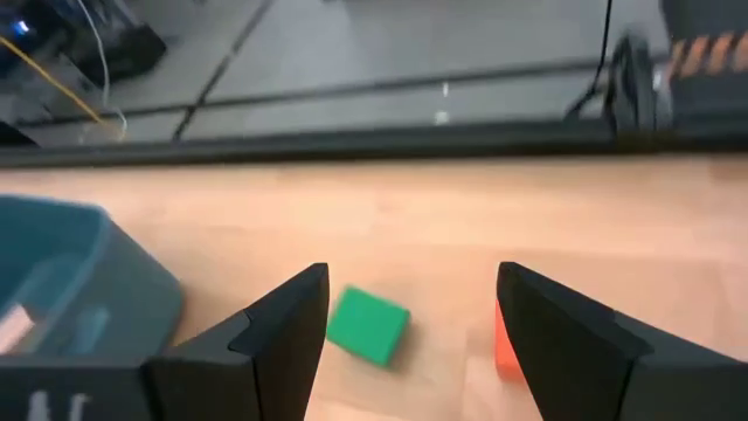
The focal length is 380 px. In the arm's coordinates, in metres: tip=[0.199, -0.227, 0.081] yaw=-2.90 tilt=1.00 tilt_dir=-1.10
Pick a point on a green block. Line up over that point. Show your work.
Green block: pixel (369, 319)
Where the gripper would land: (461, 355)
Error right in the image ≈ -0.040 m
Error up in the image ≈ 0.015 m
Image right, in the arm's axes = (cos(yaw), sin(yaw)) = (cos(-2.90), sin(-2.90)) = (-0.971, -0.239)
Image up, in the arm's axes = (-sin(yaw), cos(yaw)) = (0.239, -0.971)
Move = error right · image right + error up · image up = -0.040 · (-0.971, -0.239) + 0.015 · (0.239, -0.971) = (0.042, -0.005) m
New position = tip + move = (0.199, -0.227) + (0.042, -0.005) = (0.241, -0.232) m
Distance to move = √(0.042² + (-0.005)²) = 0.042 m
Lined up before the move (within 0.02 m)? 0.042 ≥ 0.02, so no
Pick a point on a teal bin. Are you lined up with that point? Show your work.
Teal bin: pixel (91, 296)
Where the gripper would land: (461, 355)
Error right in the image ≈ -0.169 m
Error up in the image ≈ 0.024 m
Image right, in the arm's axes = (cos(yaw), sin(yaw)) = (cos(-2.90), sin(-2.90)) = (-0.971, -0.239)
Image up, in the arm's axes = (-sin(yaw), cos(yaw)) = (0.239, -0.971)
Move = error right · image right + error up · image up = -0.169 · (-0.971, -0.239) + 0.024 · (0.239, -0.971) = (0.170, 0.017) m
New position = tip + move = (0.199, -0.227) + (0.170, 0.017) = (0.369, -0.210) m
Distance to move = √(0.170² + 0.017²) = 0.171 m
Lined up (within 0.02 m)? 0.171 ≥ 0.02, so no
